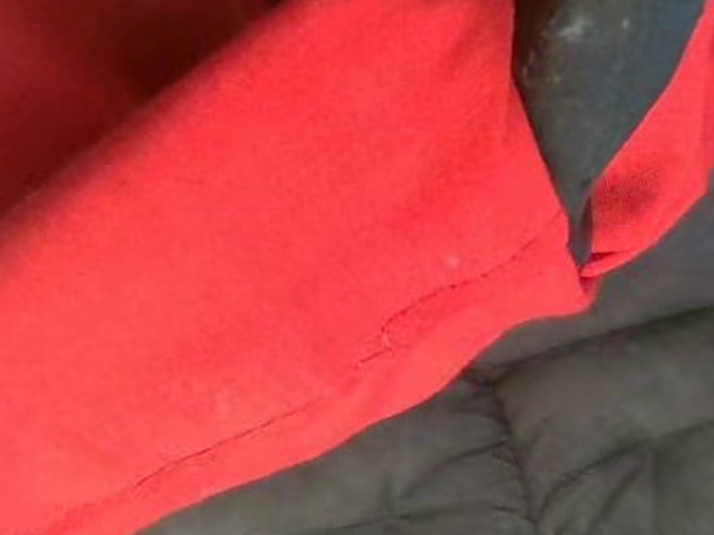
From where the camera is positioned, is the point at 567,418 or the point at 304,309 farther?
the point at 567,418

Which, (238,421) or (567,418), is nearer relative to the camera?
(238,421)

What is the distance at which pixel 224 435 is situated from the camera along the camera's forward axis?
71mm

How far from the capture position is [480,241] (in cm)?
6.7

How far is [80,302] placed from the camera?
61 millimetres

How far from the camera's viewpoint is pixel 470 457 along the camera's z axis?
75.8cm

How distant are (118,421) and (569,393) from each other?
2.464 ft

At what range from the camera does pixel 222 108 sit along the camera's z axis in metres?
0.056

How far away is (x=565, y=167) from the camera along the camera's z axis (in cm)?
6.5

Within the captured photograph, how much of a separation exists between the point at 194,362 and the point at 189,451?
1.3 cm

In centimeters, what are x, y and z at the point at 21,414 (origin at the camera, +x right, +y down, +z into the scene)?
(-3.2, 1.4, 6.6)

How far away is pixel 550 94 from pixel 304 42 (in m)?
0.022

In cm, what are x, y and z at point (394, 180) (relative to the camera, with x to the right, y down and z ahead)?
(0.3, -0.8, 6.1)

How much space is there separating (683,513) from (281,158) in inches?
30.66

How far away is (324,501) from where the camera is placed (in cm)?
73.7

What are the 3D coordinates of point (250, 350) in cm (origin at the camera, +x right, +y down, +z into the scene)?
(-1.0, 0.8, 6.6)

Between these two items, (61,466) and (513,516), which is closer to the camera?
(61,466)

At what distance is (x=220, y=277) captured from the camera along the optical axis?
6.2cm

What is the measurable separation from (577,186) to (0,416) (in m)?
0.061

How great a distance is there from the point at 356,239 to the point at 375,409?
0.074 ft

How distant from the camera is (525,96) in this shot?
0.060 m
